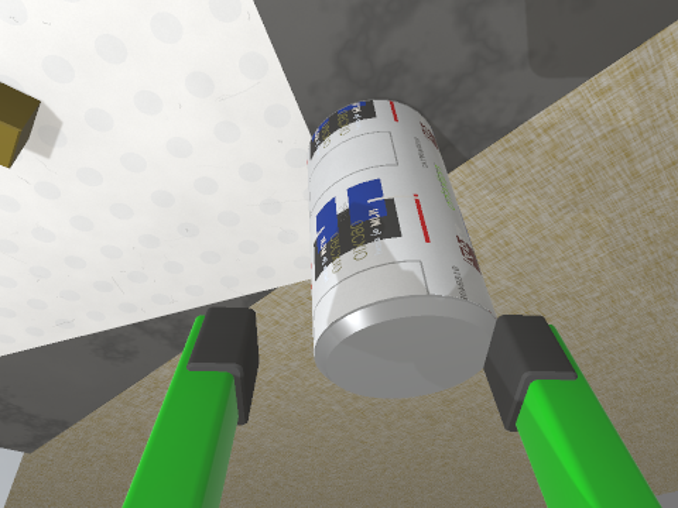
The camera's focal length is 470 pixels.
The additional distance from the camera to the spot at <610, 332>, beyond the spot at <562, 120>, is 67 cm.
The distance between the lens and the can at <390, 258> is 15 cm.
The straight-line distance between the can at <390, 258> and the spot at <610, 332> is 180 cm.
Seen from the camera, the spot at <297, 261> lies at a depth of 31 cm.
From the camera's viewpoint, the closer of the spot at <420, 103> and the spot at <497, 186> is the spot at <420, 103>.
